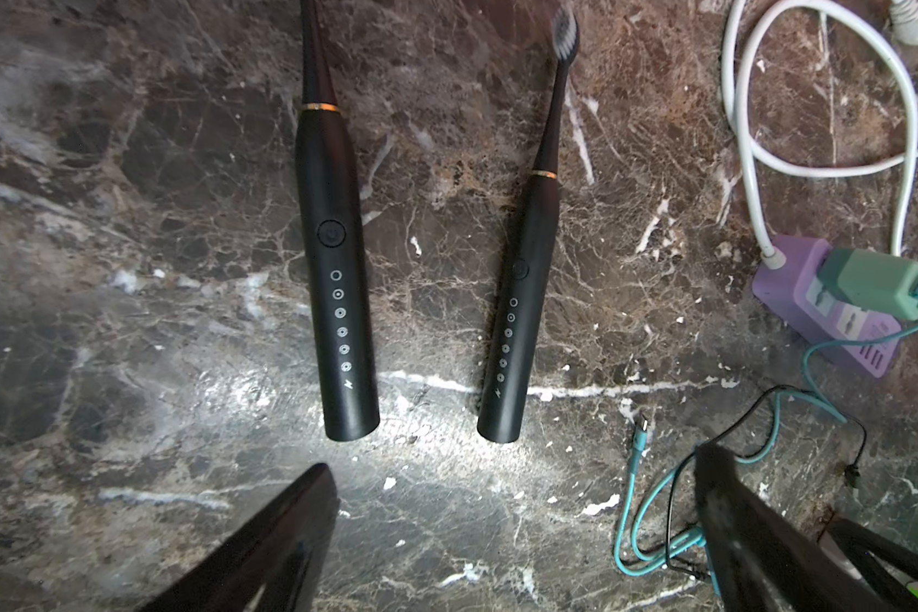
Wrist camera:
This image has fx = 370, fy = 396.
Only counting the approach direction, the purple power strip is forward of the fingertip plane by 17 cm.
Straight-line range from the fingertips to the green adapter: 27 cm.
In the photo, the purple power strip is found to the right of the gripper.
